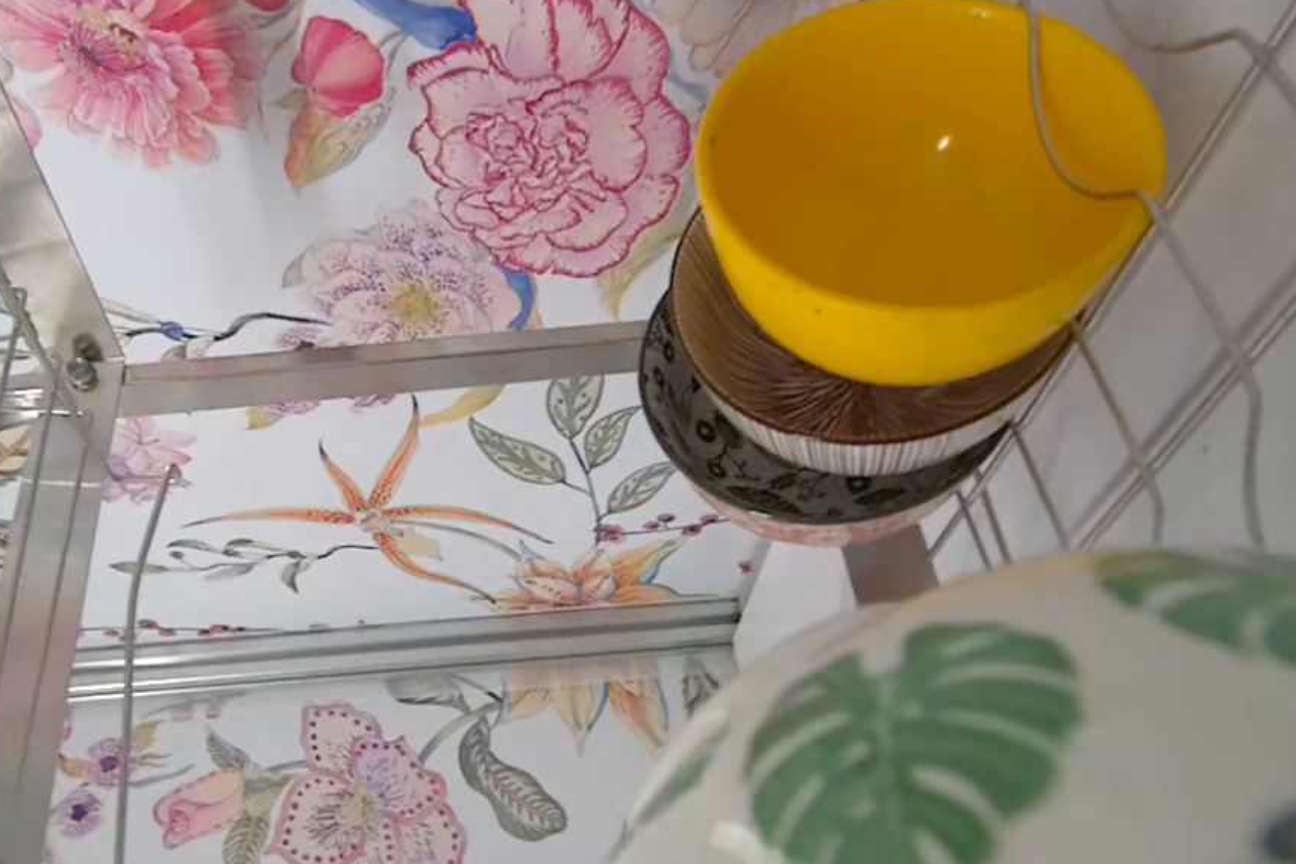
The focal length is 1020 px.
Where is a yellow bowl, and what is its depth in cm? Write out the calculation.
Location: (910, 314)
Edge pixels: (717, 255), (1155, 109)
Apparent size = sqrt((1155 - 717)**2 + (255 - 109)**2) = 462 px
True size ~ 11.3 cm
Distance from the camera = focal length * true size / apparent size = 1020 * 11.3 / 462 = 24.9 cm
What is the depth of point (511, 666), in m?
0.836
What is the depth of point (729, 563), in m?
0.786
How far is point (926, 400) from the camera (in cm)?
25.8
